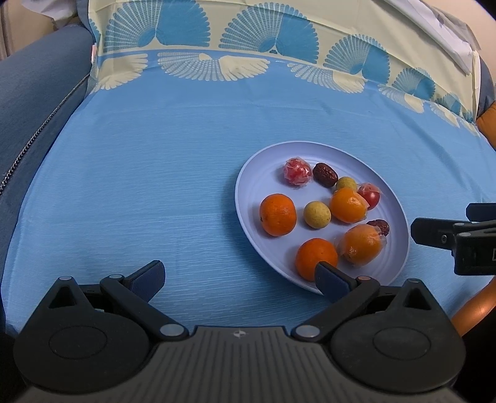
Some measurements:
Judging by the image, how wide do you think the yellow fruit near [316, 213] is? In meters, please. 0.028 meters.
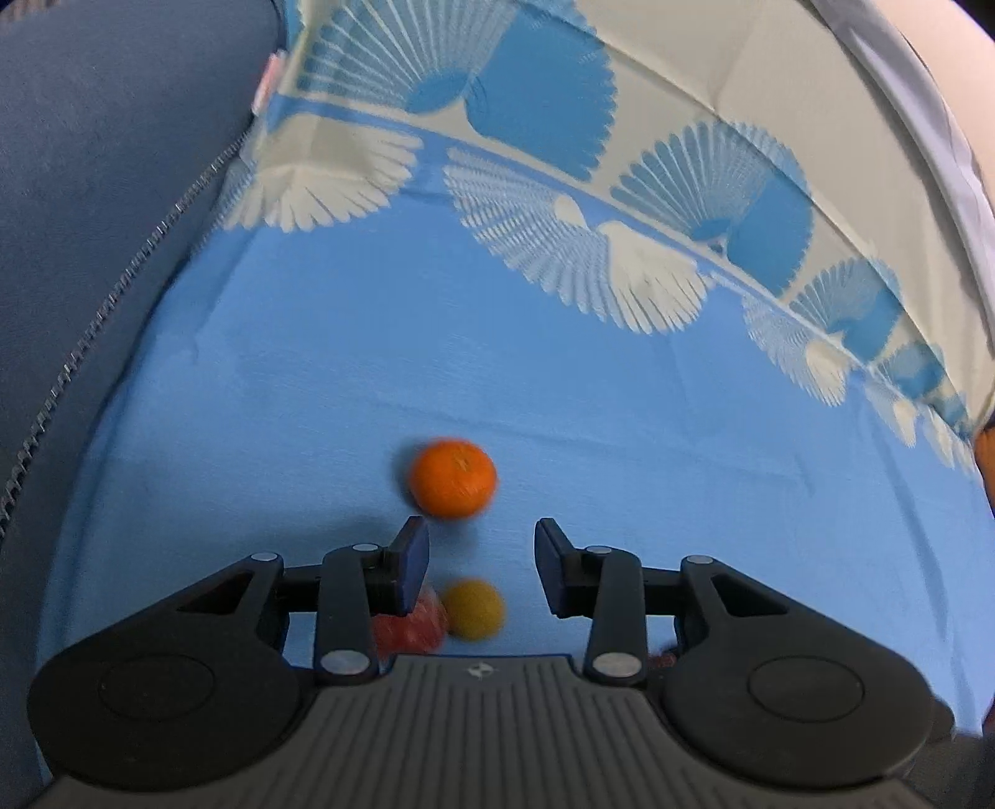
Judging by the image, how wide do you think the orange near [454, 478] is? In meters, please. 0.038 meters.
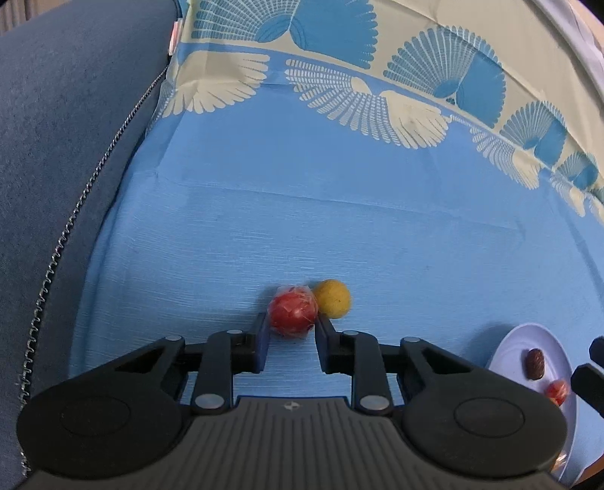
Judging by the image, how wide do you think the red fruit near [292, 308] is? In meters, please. 0.027 meters.
